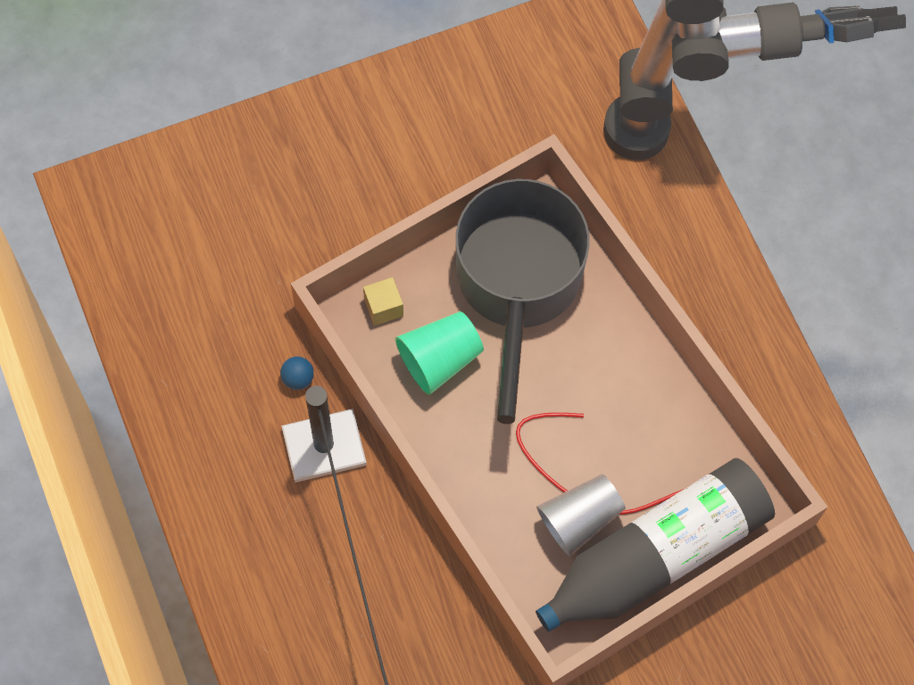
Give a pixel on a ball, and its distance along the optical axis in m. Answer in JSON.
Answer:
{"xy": [296, 373], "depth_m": 2.418}

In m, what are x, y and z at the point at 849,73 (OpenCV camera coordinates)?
(0.746, -0.512, 3.652)

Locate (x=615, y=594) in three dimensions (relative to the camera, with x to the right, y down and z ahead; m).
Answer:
(0.188, 0.299, 2.276)

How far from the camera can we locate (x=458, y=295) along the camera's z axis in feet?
8.208

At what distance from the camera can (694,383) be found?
2.461 m

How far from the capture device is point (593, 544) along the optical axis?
7.811 ft

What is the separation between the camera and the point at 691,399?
96.59 inches

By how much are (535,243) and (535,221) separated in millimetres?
32

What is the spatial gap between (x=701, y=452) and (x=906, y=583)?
298mm

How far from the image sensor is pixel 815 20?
2300mm

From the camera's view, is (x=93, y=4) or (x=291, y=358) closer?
(x=291, y=358)

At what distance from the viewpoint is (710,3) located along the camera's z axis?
2223 millimetres

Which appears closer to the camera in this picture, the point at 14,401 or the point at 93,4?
the point at 14,401

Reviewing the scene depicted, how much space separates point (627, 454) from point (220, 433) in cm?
51.4

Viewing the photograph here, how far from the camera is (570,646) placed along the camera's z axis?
233.3cm

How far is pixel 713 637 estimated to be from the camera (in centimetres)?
234.3

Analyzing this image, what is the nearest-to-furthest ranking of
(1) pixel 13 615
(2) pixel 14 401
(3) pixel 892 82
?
(2) pixel 14 401 < (1) pixel 13 615 < (3) pixel 892 82

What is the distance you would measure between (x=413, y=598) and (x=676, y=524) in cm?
33.4

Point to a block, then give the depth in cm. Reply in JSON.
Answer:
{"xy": [383, 301], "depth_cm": 245.4}
